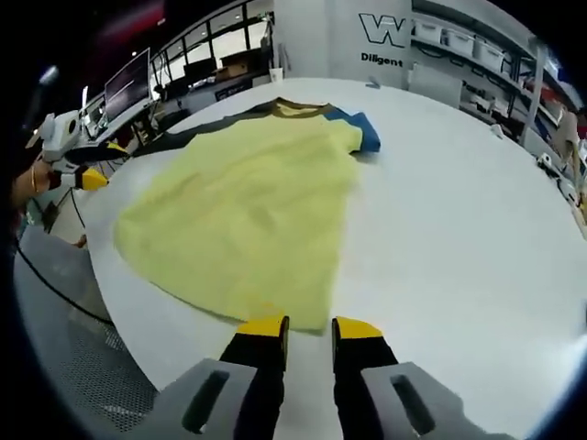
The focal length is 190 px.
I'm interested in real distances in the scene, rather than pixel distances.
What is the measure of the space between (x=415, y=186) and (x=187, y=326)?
0.280 m

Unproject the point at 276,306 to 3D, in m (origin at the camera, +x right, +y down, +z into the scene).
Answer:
(-0.018, 0.055, 0.129)

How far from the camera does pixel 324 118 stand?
322mm

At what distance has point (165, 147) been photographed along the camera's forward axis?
14.69 inches

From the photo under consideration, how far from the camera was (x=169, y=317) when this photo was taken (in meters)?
0.126

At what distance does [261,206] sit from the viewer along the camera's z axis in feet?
0.619

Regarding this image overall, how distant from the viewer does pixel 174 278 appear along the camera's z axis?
0.147 meters

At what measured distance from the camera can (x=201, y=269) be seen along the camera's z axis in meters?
0.151

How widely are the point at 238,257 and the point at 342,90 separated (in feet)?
2.338

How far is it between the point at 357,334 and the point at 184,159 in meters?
0.354

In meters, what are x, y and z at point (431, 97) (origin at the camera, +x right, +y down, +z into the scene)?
(1.104, -1.123, 1.100)

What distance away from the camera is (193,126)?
442mm

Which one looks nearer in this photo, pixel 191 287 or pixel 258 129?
pixel 191 287

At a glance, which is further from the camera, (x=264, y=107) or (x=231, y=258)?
(x=264, y=107)

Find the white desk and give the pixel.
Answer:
(478, 229)

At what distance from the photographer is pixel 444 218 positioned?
6.84 inches

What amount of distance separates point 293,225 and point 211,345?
121 millimetres

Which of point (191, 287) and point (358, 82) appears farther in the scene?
point (358, 82)
